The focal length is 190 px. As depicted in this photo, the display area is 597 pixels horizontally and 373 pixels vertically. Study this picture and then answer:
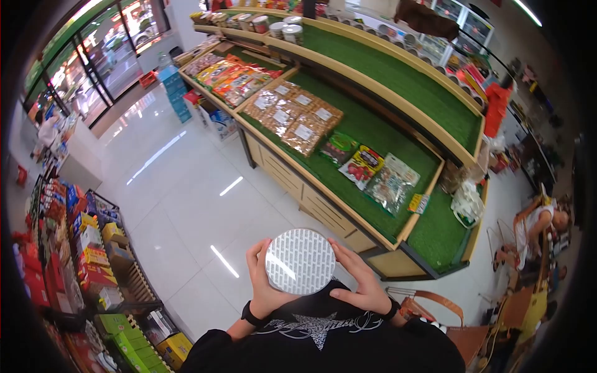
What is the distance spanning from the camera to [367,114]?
1.023 meters

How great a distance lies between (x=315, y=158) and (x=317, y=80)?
0.586 meters

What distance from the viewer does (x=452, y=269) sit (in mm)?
717

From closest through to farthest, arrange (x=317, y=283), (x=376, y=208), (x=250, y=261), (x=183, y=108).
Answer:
1. (x=317, y=283)
2. (x=250, y=261)
3. (x=376, y=208)
4. (x=183, y=108)

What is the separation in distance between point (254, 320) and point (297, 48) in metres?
1.043

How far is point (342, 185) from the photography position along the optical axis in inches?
36.80

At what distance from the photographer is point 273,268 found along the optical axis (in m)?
0.245

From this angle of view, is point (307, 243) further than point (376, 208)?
No

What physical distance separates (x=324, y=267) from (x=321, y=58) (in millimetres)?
833

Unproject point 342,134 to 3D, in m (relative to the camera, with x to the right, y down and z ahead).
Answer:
(0.252, -0.264, 1.005)

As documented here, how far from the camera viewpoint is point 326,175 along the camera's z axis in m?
0.955

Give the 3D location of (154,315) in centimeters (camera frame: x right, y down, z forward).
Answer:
(-104.1, 97.5, 82.7)

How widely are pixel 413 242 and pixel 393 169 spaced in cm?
41.2

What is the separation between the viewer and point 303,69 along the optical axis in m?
1.201

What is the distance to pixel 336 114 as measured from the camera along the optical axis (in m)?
1.021

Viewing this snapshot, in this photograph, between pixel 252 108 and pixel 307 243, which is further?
pixel 252 108

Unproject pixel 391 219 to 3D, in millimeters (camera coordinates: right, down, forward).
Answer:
(470, 185, 848)

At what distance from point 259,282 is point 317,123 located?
856mm

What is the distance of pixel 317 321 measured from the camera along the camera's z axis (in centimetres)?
26.9

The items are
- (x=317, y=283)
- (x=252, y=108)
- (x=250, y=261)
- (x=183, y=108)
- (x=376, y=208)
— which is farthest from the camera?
(x=183, y=108)

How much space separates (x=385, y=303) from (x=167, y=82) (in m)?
2.360

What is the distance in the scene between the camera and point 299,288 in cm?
23.5

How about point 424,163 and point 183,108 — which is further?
point 183,108
